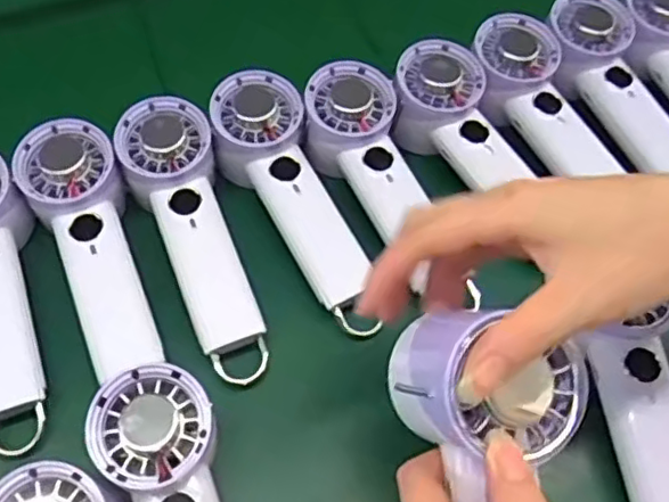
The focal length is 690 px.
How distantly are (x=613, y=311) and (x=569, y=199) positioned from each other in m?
0.05

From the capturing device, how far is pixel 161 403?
1.200 feet

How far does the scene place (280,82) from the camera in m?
0.48

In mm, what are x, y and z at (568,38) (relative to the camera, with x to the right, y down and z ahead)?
(178, -164, 529)

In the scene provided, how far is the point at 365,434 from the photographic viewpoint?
1.458 feet

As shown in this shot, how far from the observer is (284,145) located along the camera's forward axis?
1.539 feet

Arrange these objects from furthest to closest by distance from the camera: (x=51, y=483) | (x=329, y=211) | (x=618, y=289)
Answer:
1. (x=329, y=211)
2. (x=51, y=483)
3. (x=618, y=289)

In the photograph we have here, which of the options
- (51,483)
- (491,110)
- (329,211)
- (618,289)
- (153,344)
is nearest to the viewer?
(618,289)

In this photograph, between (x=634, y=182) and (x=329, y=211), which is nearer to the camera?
(x=634, y=182)

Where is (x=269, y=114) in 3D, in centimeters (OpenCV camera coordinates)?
(-4.6, -9.6, 47.4)

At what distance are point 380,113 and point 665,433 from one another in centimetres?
26.3

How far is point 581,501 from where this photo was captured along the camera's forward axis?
43.5cm

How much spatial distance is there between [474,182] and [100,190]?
0.863 feet

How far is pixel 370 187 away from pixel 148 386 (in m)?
0.20

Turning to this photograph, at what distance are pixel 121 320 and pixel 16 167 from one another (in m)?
0.12

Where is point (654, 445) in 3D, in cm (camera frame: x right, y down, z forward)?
(17.3, 10.4, 39.1)

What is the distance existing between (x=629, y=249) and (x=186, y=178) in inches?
11.15

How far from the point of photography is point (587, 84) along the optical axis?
1.754 ft

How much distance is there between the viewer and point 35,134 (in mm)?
450

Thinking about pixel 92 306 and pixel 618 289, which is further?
pixel 92 306

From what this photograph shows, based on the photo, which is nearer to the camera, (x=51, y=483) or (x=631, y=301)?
(x=631, y=301)

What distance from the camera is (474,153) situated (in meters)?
0.50

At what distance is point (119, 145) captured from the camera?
456 millimetres
